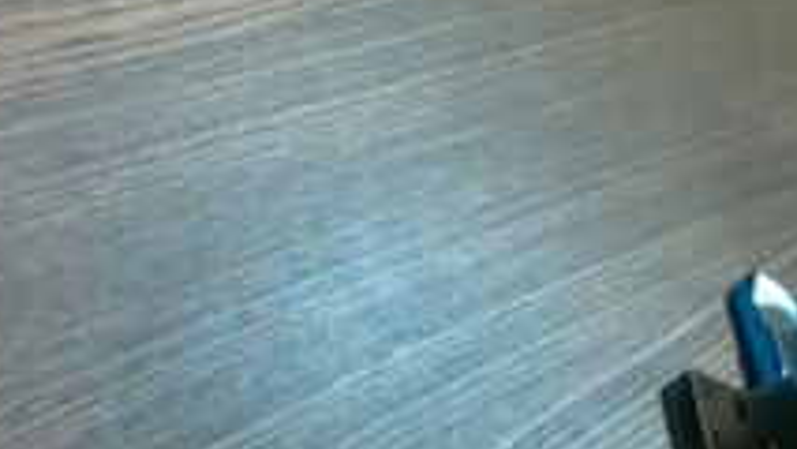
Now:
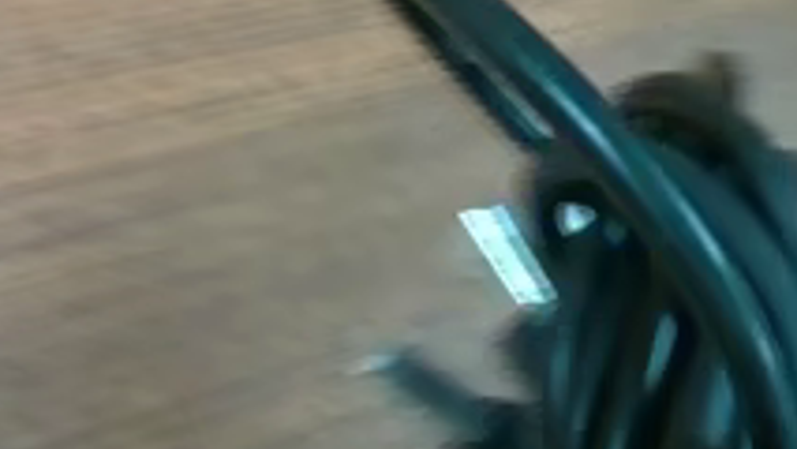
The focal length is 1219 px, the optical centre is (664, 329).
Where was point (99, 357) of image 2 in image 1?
out of view
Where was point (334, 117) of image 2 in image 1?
[5, 106]
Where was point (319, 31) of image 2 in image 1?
out of view
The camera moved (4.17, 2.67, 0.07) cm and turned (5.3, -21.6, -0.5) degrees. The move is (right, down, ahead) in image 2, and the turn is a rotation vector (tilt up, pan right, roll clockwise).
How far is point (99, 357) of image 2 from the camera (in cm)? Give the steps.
In image 1: out of view, so can't triangulate
Estimated depth: about 23.9 cm
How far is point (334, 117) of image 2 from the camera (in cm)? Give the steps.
In image 1: (5, 106)
Lens distortion: small
Without the rotation = (5, 106) rotated by (-5.3, 21.6, 0.5) degrees = (524, 237)
Parallax in x = 524 - 334 = 190 px
Pixels from centre = 524 - 664 = -140 px
Depth = (focal length * move right - pixels from centre * move ahead) / parallax = (1219 * 4.17 - (-140) * 0.07) / 190 = (5083.23 - (-9.8)) / 190 = 5093.03 / 190 = 26.8 cm
